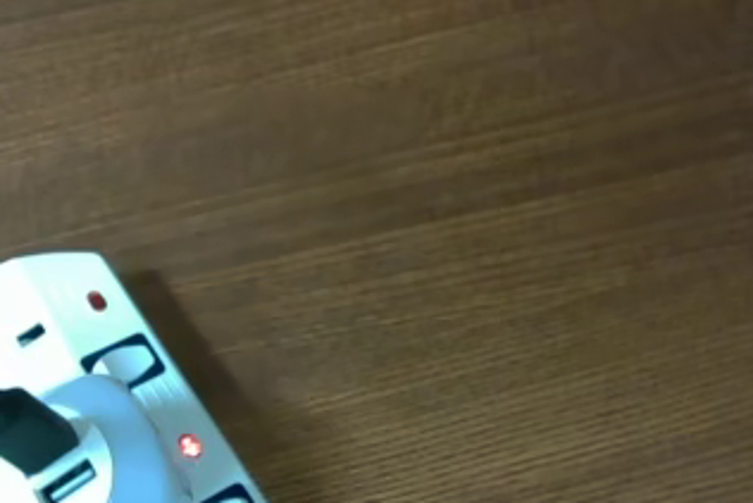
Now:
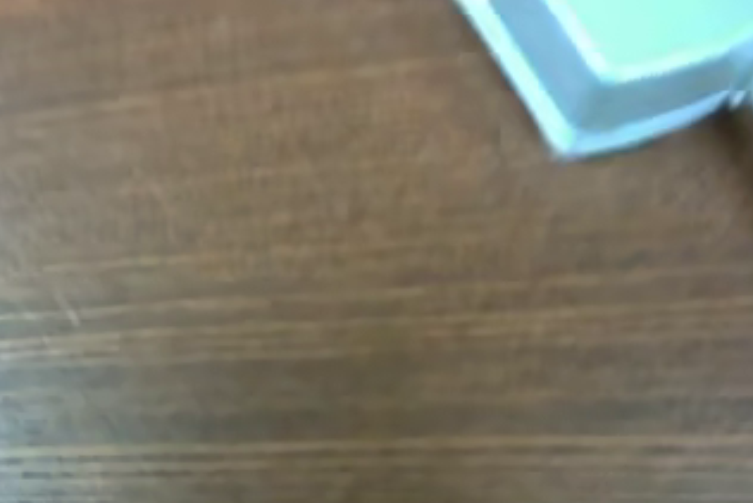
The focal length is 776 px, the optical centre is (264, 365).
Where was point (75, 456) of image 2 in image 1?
out of view
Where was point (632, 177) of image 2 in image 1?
out of view
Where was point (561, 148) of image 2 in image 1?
out of view
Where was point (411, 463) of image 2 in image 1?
out of view
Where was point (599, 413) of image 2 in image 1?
out of view
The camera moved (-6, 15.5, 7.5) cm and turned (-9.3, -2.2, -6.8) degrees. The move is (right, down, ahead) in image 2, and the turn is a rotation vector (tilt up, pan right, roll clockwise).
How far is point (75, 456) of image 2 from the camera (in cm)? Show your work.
Same point in image 1: out of view, so can't triangulate
Depth by eye ≈ 13.6 cm
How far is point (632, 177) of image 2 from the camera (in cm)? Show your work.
Same point in image 1: out of view, so can't triangulate
Depth by eye ≈ 13.2 cm
